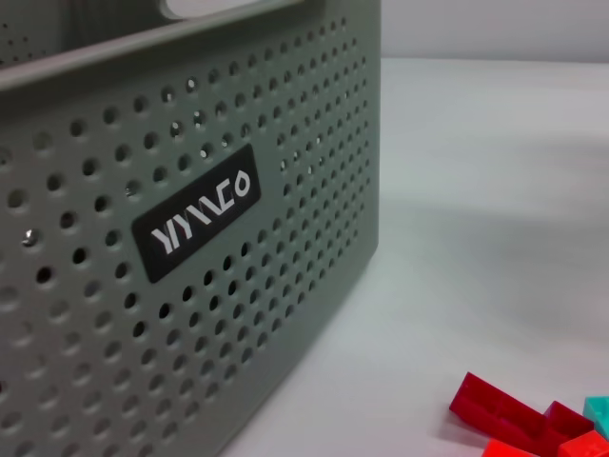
Q1. checking depth order, the dark red block located at <505, 409> or the surface at <223, 16> nearer the camera?
A1. The surface at <223, 16>.

Q2. What's the camera depth reading for the surface at <279, 149>? No need to be exact.
A2. About 215 mm.

Q3. Find the distance between the dark red block located at <505, 409> and the surface at <223, 16>. No need to be exact.
A3. About 171 mm.

Q4. How far back from the lens is the surface at <344, 350>? No need to be exact.
A4. About 276 mm.

Q5. The surface at <267, 393> is how far from the camera? No need to be exact.
A5. About 242 mm.

Q6. Distance between the surface at <344, 350> and the surface at <345, 432> please
No need to be exact.
A6. About 49 mm.

